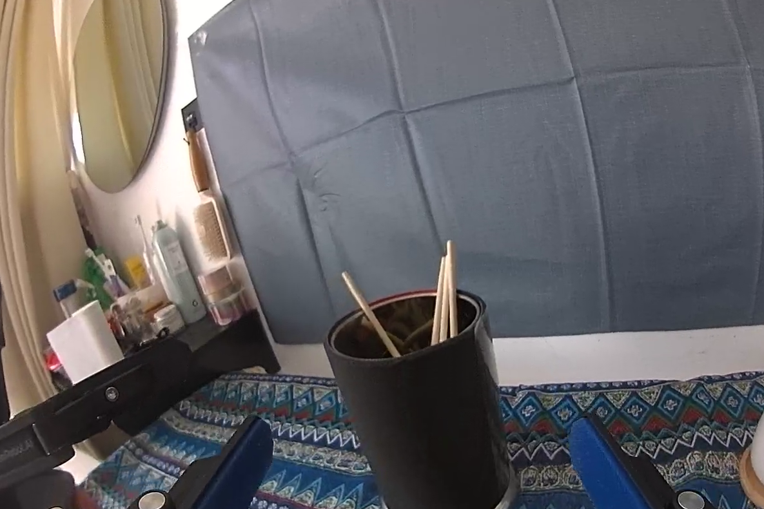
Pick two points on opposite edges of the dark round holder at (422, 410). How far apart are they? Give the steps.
True size ≈ 9.3 cm
Edges: (358, 436), (499, 410)
Size in pixels = √((499 - 358)² + (436 - 410)²) = 143 px
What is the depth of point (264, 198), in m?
0.589
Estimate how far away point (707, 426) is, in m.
0.265
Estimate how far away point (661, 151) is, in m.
0.339
